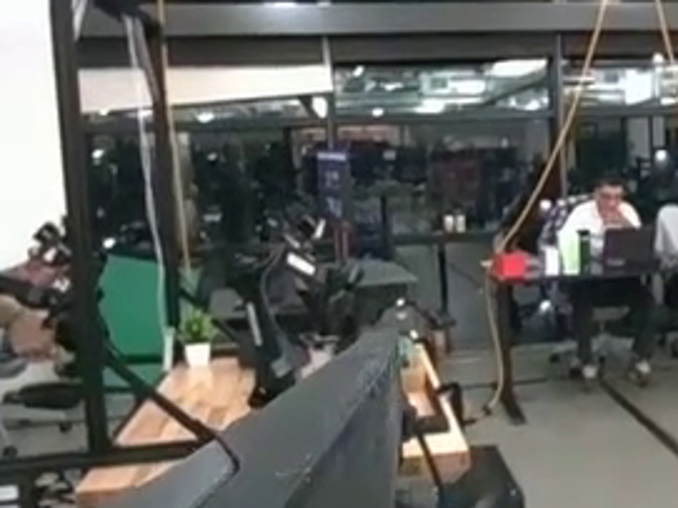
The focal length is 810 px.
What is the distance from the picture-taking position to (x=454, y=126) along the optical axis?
478.1 centimetres

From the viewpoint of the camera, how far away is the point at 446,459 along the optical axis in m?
1.658

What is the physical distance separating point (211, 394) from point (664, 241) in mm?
3139

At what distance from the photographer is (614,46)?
4.678 metres

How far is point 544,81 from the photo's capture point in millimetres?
4747

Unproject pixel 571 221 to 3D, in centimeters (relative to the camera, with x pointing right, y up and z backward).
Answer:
(122.6, 17.2, -413.5)

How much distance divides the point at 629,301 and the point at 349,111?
1.974 meters

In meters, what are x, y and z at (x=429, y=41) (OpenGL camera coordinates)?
(0.541, 1.257, -4.762)

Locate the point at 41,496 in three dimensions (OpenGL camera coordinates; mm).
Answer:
(-559, -469, -1731)

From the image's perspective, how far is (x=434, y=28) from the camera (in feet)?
15.473

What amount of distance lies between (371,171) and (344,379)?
15.571ft

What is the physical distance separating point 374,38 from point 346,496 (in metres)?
4.878

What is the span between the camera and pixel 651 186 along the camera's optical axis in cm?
471.5

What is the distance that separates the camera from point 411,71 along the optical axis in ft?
15.667

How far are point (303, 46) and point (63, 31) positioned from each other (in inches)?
122.47

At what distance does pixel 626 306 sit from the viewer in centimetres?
449.7

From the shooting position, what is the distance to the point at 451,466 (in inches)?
65.39
